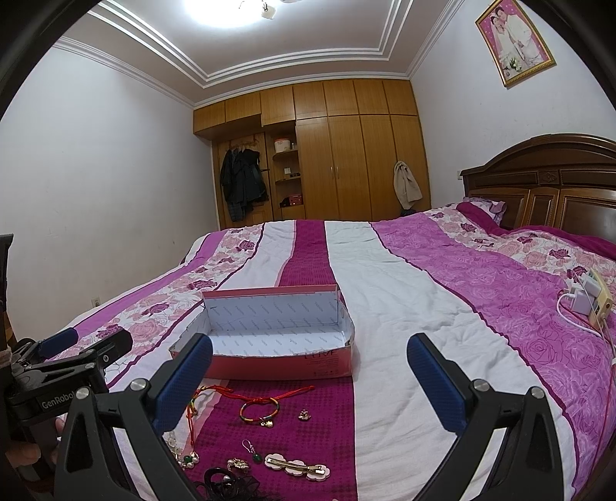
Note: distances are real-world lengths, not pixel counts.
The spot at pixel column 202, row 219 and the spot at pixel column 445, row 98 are 332 cm apart.
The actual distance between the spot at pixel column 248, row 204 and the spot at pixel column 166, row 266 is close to 158 cm.
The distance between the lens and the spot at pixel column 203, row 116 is 254 cm.
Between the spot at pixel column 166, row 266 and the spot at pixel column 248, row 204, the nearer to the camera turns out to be the spot at pixel column 166, row 266.
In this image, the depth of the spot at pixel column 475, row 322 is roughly 36 cm.
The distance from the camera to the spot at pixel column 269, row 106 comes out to 247 cm.
